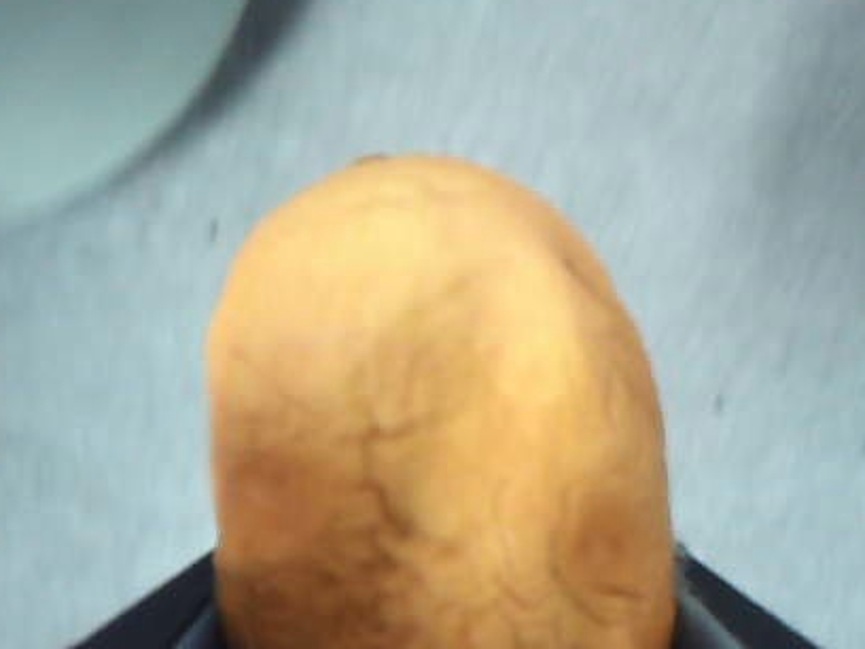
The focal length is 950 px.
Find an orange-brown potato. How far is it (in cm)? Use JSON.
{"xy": [437, 507], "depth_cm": 9.0}
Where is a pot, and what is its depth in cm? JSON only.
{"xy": [90, 41], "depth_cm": 26.6}
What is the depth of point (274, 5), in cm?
35.9
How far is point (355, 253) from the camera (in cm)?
9.2
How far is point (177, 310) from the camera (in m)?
0.366
